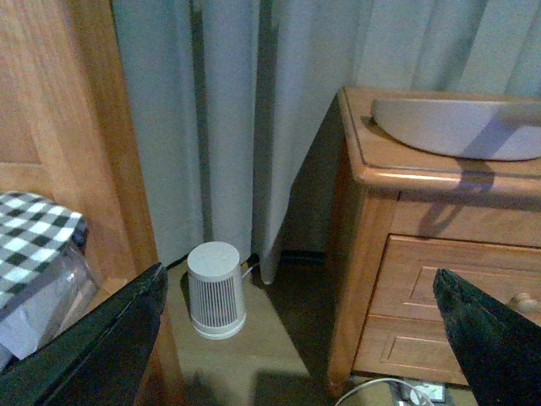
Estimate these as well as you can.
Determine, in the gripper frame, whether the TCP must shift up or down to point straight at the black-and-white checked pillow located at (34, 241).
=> down
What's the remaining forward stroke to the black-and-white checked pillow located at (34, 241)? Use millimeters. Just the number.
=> 144
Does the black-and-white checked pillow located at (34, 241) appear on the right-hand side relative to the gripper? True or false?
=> false
